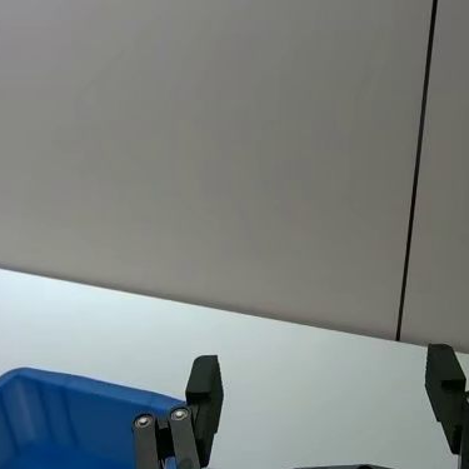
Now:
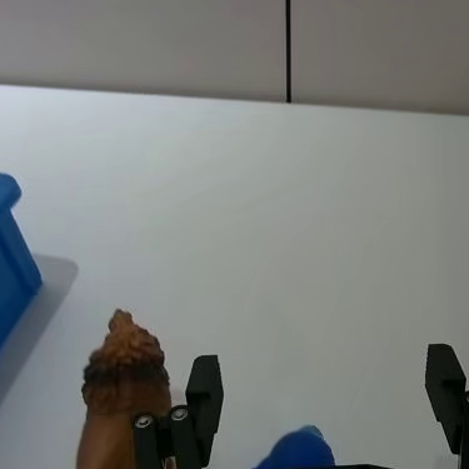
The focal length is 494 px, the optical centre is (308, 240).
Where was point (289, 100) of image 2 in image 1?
[398, 338]
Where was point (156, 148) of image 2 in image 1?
[290, 374]
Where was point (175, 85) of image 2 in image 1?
[306, 316]
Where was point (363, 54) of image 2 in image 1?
[464, 311]
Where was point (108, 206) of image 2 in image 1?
[252, 425]
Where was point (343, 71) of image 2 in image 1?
[446, 322]
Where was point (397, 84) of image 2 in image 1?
out of view
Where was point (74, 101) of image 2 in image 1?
[226, 322]
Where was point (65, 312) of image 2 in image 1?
out of view
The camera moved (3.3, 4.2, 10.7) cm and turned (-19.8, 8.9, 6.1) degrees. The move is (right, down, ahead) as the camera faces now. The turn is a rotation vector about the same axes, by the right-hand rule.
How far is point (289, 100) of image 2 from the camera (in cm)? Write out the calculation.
Match in image 1: (398, 338)
Lens distortion: small
Corrected for the turn = (398, 338) rotated by (19.8, -8.9, -6.1) degrees = (320, 159)
Parallax in y = 159 − 100 = 59 px
Pixels from centre = 159 − 240 = -81 px
Depth = (focal length × move down − pixels from centre × move ahead) ÷ parallax = (494 × 4.2 − (-81) × 10.7) ÷ 59 = (2074.8 − (-866.7)) ÷ 59 = 2941.5 ÷ 59 = 49.9 cm
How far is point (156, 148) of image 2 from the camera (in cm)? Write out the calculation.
Match in image 1: (290, 374)
Lens distortion: small
Corrected for the turn = (290, 374) rotated by (19.8, -8.9, -6.1) degrees = (219, 206)
Parallax in x = 219 − 156 = 63 px
Pixels from centre = 219 − 308 = -89 px
Depth = (focal length × move right − pixels from centre × move ahead) ÷ parallax = (494 × 3.3 − (-89) × 10.7) ÷ 63 = (1630.2 − (-952.3)) ÷ 63 = 2582.5 ÷ 63 = 41.0 cm
